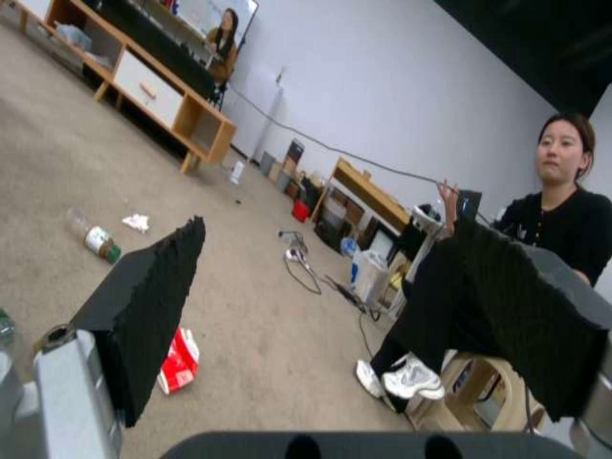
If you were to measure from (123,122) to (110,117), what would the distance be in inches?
3.64

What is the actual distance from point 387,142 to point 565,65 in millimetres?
2867

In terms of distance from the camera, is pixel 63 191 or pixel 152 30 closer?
pixel 63 191

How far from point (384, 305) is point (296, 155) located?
2.21m

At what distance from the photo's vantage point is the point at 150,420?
0.63m

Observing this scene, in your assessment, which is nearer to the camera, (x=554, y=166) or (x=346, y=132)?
(x=554, y=166)

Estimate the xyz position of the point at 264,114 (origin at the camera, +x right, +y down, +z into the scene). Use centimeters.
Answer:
(-67.5, -135.9, 483.9)

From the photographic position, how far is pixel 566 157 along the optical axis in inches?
46.26

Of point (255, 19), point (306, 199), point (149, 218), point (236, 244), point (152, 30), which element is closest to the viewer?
point (149, 218)

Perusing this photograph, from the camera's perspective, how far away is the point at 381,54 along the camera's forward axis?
15.774ft

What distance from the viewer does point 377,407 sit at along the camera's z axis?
1298 millimetres

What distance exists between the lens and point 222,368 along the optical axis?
87.9cm

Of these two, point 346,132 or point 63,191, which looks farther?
point 346,132

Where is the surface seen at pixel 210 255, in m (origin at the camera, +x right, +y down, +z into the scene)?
(-0.434, 0.085, 1.391)

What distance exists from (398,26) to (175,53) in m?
3.69

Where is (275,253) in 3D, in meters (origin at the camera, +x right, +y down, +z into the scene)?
(-0.213, 0.113, 2.048)

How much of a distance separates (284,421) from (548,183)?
3.971 feet

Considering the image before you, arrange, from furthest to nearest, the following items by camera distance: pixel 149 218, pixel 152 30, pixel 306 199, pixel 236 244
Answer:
1. pixel 306 199
2. pixel 152 30
3. pixel 236 244
4. pixel 149 218

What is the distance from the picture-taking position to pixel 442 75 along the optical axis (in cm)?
484.3

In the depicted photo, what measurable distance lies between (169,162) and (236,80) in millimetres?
3081

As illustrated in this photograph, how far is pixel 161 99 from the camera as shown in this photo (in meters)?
2.04

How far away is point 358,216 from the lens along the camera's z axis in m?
4.79

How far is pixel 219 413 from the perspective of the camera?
754 millimetres
